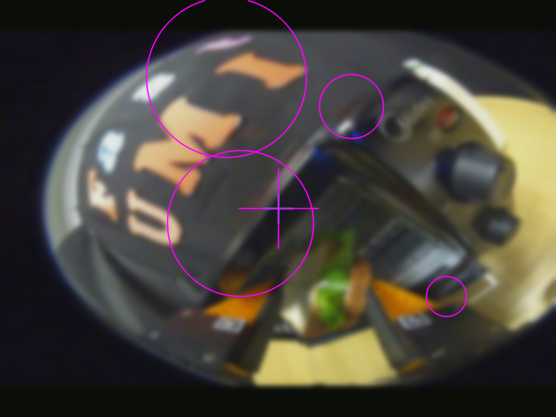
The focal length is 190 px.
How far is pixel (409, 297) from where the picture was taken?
About 7.8 centimetres.
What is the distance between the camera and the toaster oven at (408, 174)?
About 6.6 centimetres.
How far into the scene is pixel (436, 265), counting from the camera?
About 12.1 centimetres.
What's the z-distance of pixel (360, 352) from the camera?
About 16.3 centimetres.
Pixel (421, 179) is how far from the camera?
About 6.6 centimetres.
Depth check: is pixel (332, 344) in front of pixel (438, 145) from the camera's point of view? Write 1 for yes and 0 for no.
0
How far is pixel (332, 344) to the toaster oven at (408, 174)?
About 28.7 centimetres.
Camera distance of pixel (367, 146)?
About 6.4 centimetres.
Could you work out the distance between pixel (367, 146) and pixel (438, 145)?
About 3.6 centimetres.
